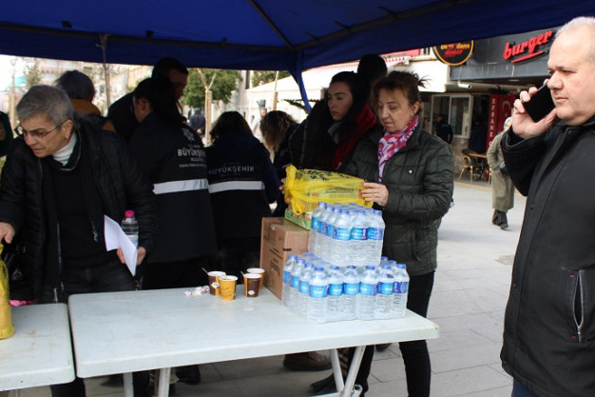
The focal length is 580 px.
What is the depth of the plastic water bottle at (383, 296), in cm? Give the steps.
Edge pixels: (387, 268), (382, 319)
True size ≈ 21.5 cm
Size in pixels = √((387 − 382)² + (319 − 268)²) = 51 px
Depth = focal length × true size / size in pixels = 580 × 21.5 / 51 = 244.5 cm
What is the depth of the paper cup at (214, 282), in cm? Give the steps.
Edge pixels: (216, 270), (216, 295)
True size ≈ 11.8 cm
Size in pixels = 295 − 270 = 25 px
Depth = focal length × true size / size in pixels = 580 × 11.8 / 25 = 273.8 cm
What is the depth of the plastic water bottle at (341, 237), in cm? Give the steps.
Edge pixels: (342, 208), (339, 266)
True size ≈ 24.4 cm
Size in pixels = √((342 − 339)² + (266 − 208)²) = 58 px
Depth = focal length × true size / size in pixels = 580 × 24.4 / 58 = 244.0 cm
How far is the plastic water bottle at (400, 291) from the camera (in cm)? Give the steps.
Edge pixels: (400, 263), (400, 317)
True size ≈ 23.4 cm
Size in pixels = 317 − 263 = 54 px
Depth = focal length × true size / size in pixels = 580 × 23.4 / 54 = 251.3 cm
